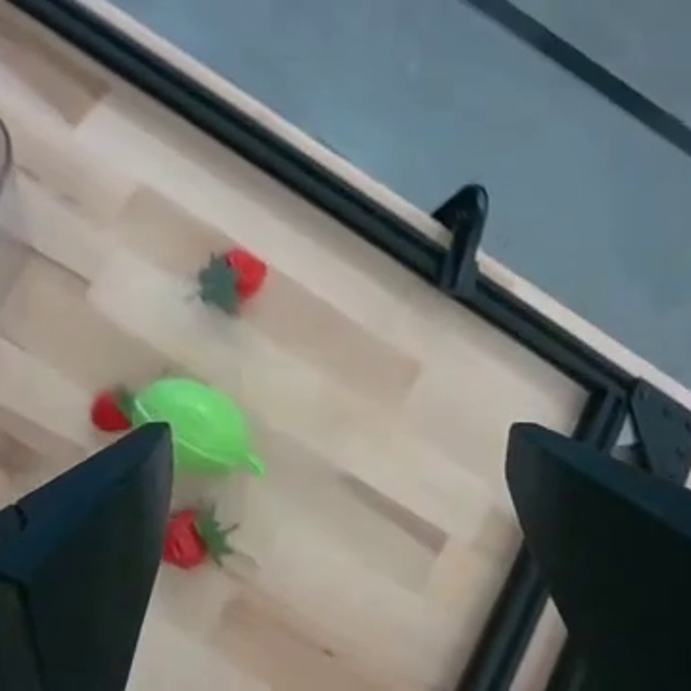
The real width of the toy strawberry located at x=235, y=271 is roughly 34 millimeters.
